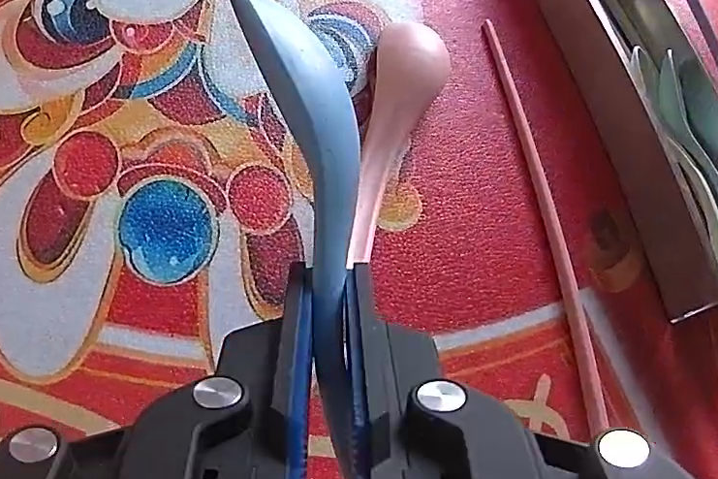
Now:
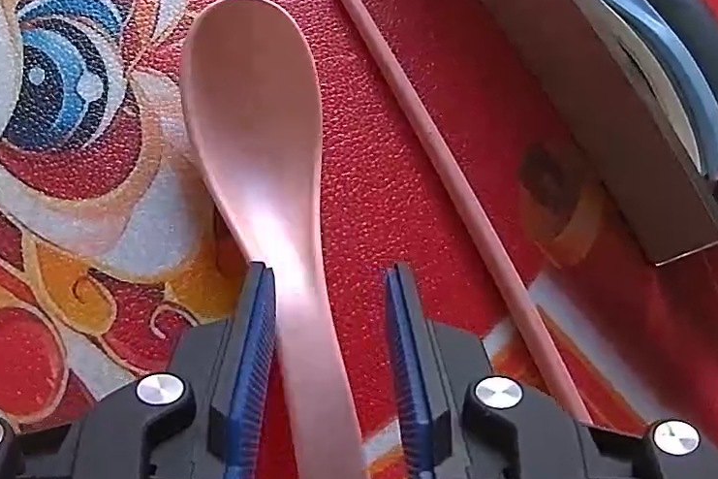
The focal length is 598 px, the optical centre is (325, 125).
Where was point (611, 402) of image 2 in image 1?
[619, 397]
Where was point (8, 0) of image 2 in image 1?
[304, 8]
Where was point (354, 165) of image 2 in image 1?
[487, 174]
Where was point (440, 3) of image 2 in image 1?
[562, 106]
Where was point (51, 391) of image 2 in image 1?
[275, 221]
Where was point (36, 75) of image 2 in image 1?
hidden
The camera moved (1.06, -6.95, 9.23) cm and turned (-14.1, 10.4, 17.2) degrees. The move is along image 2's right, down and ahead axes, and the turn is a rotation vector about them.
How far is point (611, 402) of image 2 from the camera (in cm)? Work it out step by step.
Match in image 1: (619, 397)
Lens distortion: too large to triangulate
Depth ~ 16.7 cm
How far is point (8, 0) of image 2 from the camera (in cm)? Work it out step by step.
Match in image 1: (304, 8)
Lens distortion: too large to triangulate
Depth ~ 15.5 cm
